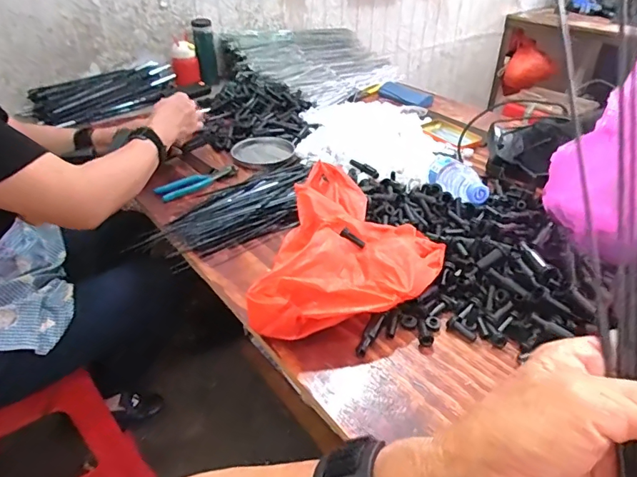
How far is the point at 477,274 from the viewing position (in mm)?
612

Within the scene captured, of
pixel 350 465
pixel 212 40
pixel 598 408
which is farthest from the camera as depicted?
pixel 212 40

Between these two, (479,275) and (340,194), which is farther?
(340,194)

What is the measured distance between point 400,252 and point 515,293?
0.15 m

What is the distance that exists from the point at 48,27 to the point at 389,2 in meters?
1.13

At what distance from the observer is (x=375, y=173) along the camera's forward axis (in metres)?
0.86

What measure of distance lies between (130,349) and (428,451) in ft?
3.02

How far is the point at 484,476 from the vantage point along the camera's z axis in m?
0.19

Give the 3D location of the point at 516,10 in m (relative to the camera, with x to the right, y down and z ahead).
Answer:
(0.885, -1.019, 2.051)

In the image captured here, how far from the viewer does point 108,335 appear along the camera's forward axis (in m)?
0.92

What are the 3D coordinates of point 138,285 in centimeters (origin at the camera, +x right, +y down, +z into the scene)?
(-35.8, 9.3, 91.5)

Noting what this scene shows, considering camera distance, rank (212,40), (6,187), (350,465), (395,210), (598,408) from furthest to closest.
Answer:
(212,40)
(395,210)
(6,187)
(350,465)
(598,408)

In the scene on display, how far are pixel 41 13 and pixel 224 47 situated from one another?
0.47 m

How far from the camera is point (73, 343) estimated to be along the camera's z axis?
32.97 inches

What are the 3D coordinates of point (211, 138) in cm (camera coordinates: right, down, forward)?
(-24.3, -22.8, 104.4)

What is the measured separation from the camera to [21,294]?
79.3 cm

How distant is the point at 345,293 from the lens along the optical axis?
54.6 centimetres

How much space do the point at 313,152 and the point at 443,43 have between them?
52.12 inches

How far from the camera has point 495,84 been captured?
7.360ft

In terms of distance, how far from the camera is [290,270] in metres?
0.56

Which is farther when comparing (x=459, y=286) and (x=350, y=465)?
(x=459, y=286)

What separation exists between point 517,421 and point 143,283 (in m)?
0.85

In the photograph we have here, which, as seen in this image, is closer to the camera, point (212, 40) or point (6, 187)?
point (6, 187)
